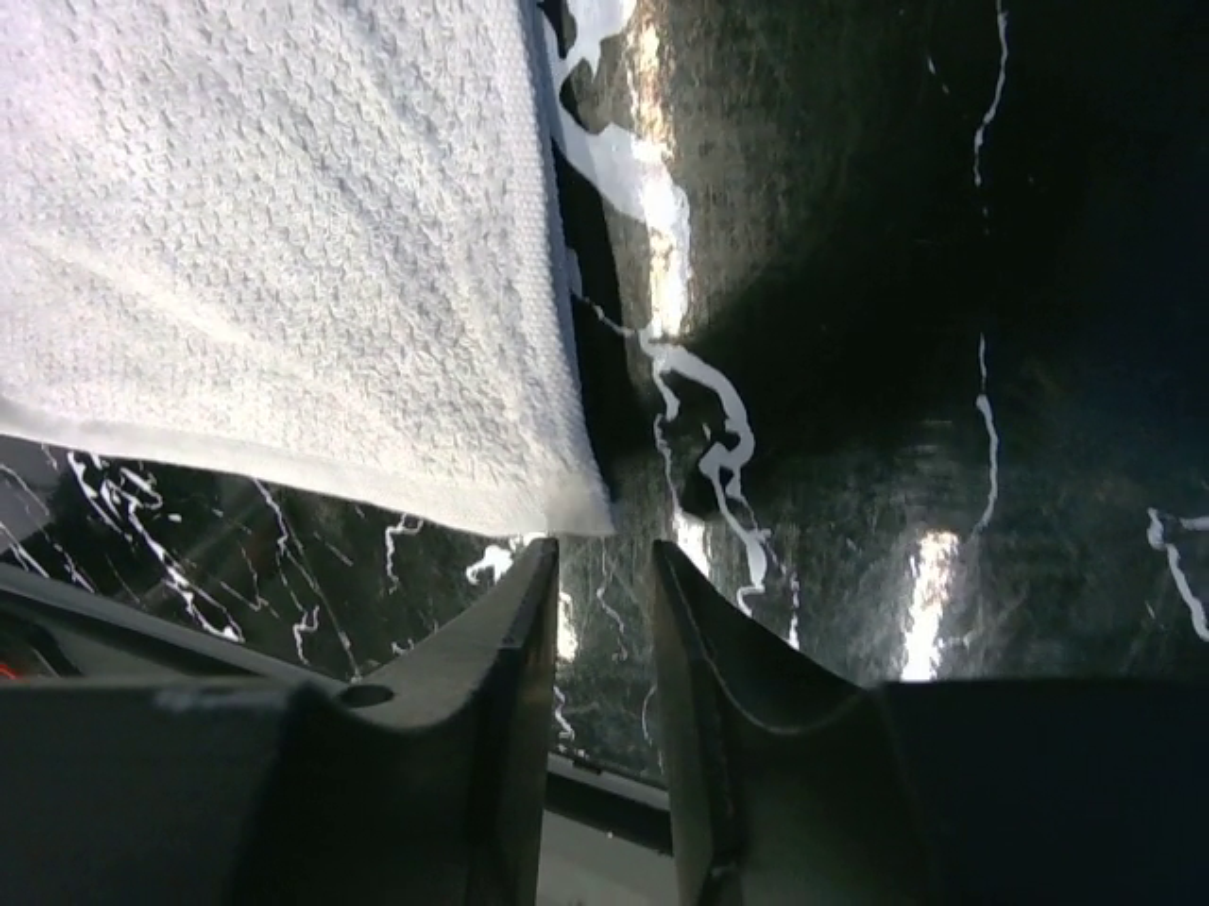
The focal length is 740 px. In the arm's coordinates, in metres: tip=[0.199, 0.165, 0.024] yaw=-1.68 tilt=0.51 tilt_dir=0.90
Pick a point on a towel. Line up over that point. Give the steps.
Towel: pixel (284, 268)
Where the gripper would land: (635, 512)
Offset right in the picture ~ -0.073 m
Offset up in the picture ~ 0.048 m
Picture right, in the arm's axes = (cos(yaw), sin(yaw)) = (cos(-1.68), sin(-1.68)) = (-0.109, -0.994)
Picture up, in the arm's axes = (-sin(yaw), cos(yaw)) = (0.994, -0.109)
Move = offset right * picture right + offset up * picture up = -0.073 * (-0.109, -0.994) + 0.048 * (0.994, -0.109) = (0.056, 0.067) m
Goal = tip + move = (0.199, 0.165) + (0.056, 0.067) = (0.255, 0.232) m
Length of the move = sqrt(0.056**2 + 0.067**2) = 0.087 m
Lined up before the move (within 0.02 m)? 0.087 >= 0.02, so no
